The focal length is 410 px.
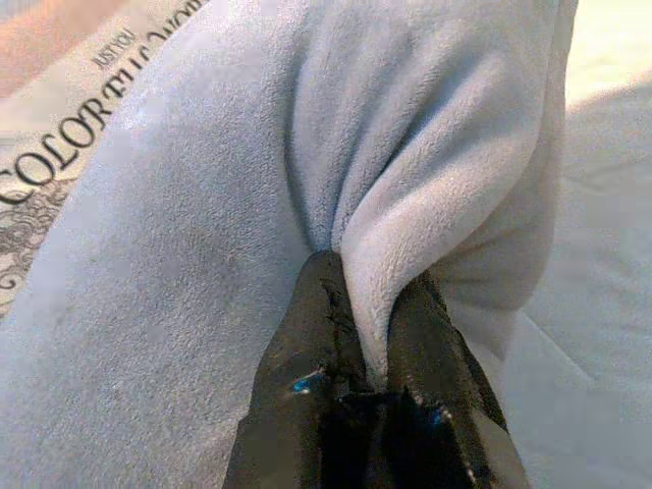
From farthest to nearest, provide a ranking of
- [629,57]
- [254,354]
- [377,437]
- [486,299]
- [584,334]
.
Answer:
1. [629,57]
2. [584,334]
3. [486,299]
4. [254,354]
5. [377,437]

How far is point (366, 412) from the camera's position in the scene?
2.42 inches

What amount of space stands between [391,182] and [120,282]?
62 mm

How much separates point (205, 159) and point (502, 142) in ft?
0.22

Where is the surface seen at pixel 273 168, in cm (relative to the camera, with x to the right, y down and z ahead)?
(-1.2, -1.7, 9.4)

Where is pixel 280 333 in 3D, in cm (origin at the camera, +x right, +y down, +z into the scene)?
(-0.7, 1.5, 7.0)

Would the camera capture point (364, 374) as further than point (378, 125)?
No

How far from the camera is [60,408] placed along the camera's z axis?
78mm

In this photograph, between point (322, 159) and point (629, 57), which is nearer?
point (322, 159)

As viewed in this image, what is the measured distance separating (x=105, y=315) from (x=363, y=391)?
5.7 centimetres

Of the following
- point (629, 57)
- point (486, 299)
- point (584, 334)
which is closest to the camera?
point (486, 299)

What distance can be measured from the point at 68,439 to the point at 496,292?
0.339ft

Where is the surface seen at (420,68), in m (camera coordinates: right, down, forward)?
(0.020, -0.036, 0.086)

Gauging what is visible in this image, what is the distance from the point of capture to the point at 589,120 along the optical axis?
1.011 ft

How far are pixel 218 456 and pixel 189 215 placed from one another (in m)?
0.05

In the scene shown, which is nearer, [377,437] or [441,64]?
[377,437]

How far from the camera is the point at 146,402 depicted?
0.08 m

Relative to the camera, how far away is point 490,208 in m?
0.08

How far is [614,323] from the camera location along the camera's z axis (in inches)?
8.33

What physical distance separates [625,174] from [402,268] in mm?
263

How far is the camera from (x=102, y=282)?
90 mm

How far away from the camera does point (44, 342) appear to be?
0.08 m

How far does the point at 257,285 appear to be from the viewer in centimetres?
9.0
